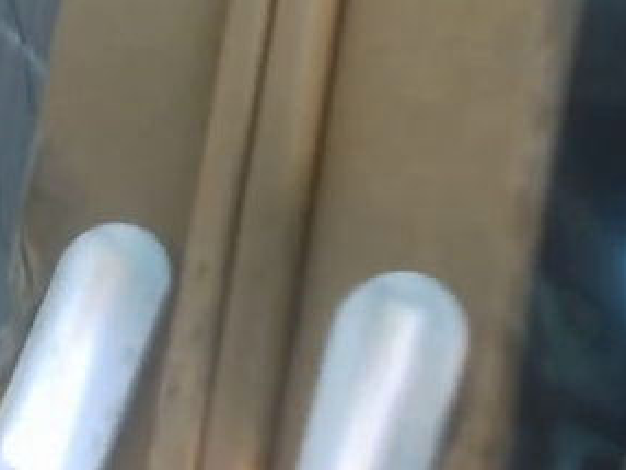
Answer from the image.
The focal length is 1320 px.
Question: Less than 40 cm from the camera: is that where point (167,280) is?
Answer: yes

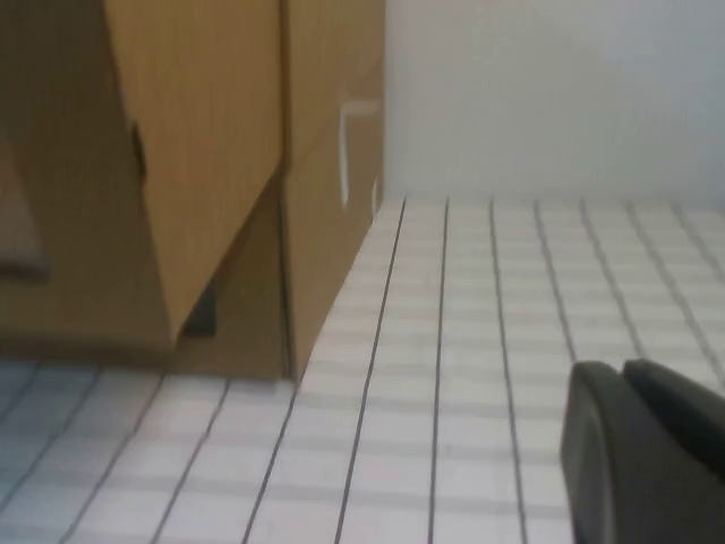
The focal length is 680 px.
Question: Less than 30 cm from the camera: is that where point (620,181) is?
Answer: no

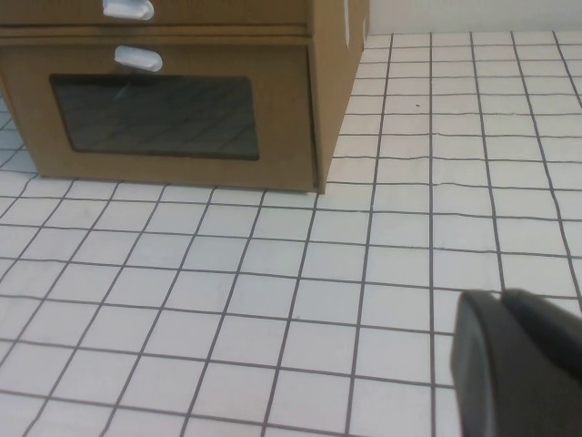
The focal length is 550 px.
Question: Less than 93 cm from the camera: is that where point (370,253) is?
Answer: yes

